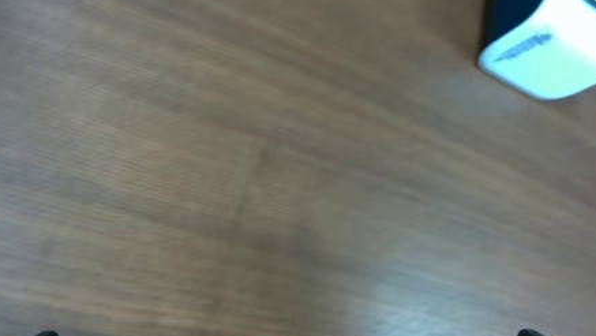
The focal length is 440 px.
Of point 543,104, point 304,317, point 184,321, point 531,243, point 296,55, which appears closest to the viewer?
point 184,321

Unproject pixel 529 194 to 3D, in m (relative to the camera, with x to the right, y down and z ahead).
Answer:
(0.163, 0.019, 0.312)

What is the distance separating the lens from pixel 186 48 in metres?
0.214

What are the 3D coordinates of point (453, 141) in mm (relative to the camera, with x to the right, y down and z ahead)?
(99, -17, 285)

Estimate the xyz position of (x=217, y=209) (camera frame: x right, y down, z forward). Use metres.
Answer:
(-0.038, 0.020, 0.208)

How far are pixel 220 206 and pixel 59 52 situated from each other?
95mm

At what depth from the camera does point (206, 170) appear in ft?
0.684

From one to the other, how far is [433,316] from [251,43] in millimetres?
185

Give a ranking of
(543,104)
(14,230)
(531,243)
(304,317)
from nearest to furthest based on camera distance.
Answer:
(14,230) < (304,317) < (531,243) < (543,104)

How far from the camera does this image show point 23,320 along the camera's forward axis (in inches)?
6.50

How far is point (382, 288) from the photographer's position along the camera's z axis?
244mm

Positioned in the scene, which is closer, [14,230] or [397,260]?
[14,230]

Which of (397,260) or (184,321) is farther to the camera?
(397,260)

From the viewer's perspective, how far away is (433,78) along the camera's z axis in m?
0.285

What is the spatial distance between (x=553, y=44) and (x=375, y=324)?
19.9 centimetres

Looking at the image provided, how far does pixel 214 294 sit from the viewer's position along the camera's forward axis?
0.658 ft

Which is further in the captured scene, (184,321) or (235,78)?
(235,78)

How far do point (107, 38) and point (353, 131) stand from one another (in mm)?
132

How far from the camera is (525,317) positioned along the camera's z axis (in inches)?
11.50

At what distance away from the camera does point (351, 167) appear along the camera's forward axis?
0.808ft

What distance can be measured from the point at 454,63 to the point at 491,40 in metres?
0.027

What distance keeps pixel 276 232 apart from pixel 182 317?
60 millimetres

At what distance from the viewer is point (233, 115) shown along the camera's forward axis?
22.0cm
